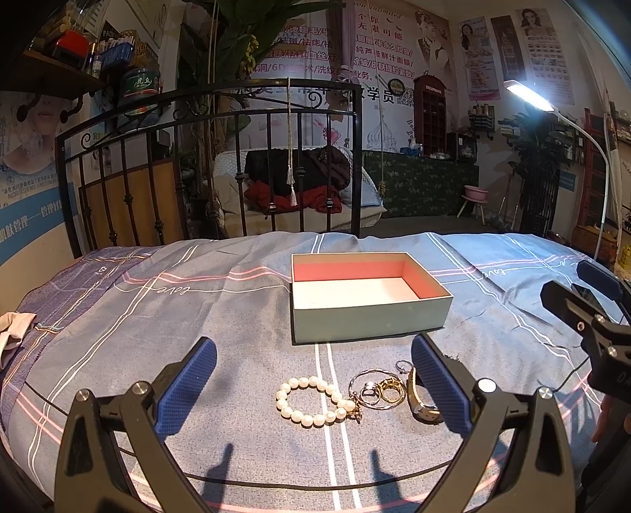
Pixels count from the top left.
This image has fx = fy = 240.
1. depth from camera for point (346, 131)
94 inches
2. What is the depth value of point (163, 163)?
27 inches
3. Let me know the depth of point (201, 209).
75 inches
